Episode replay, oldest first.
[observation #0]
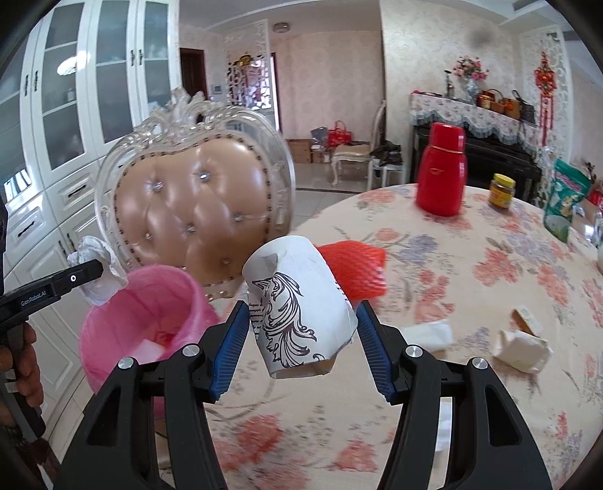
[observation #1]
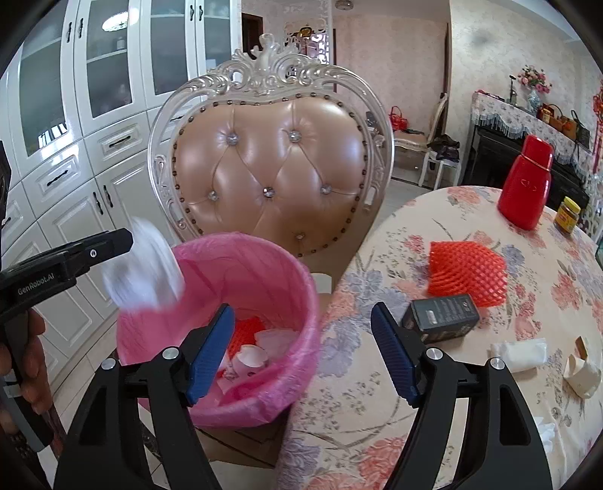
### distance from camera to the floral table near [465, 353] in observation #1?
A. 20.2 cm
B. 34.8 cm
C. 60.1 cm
A

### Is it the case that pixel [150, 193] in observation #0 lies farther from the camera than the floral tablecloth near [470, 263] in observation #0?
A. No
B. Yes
B

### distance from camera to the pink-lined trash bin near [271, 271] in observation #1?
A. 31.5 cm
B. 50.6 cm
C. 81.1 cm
A

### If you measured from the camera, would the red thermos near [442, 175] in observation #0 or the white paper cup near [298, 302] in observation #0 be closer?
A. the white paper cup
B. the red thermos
A

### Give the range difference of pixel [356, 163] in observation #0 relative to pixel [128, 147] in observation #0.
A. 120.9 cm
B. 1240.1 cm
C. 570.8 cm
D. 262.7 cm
D

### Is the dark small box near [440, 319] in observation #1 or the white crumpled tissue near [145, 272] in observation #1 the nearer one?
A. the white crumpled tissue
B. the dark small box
A

